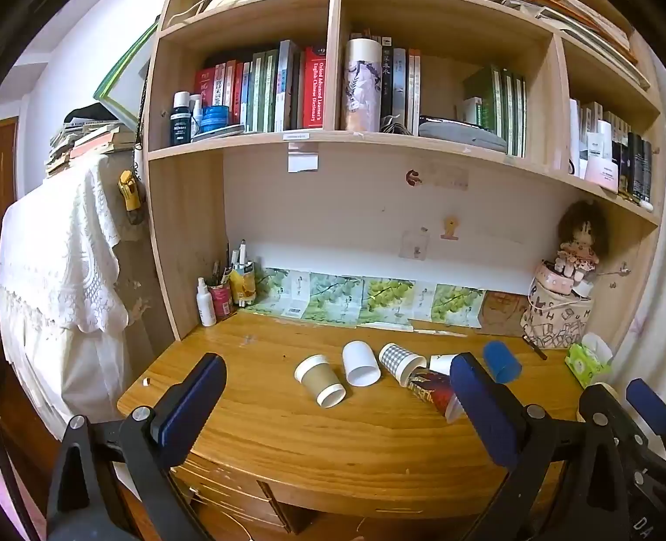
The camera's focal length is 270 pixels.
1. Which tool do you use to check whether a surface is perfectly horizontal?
A spirit level
2. How far away from the viewer does the white cup at (360, 364) sit? (in m) Reply in plain English.
It's 0.479 metres away.
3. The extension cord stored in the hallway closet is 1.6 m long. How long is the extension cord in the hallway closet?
The extension cord is 1.6 m long.
4. Tell me the distance between the camera and the blue cup at (501, 360). (in m) Reply in plain English.
The blue cup at (501, 360) sits about 0.481 metres away.
5. Say which is nearer to the lens: the checked cup at (400, 363) or the wooden desk at (334, 440). Reply in plain English.
The wooden desk is nearer the lens.
6. How far is the spot at pixel (523, 191) to the checked cup at (400, 363)? (in m) Reply in plain English.
The distance is about 0.553 metres.
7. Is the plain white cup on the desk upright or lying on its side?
Lying on its side
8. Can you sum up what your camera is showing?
A curved wooden desk with several cups scattered on it sits beneath shelves of books and bottles, with a doll on the right and black gripper parts in the foreground.
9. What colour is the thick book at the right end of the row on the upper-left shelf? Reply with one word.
Red
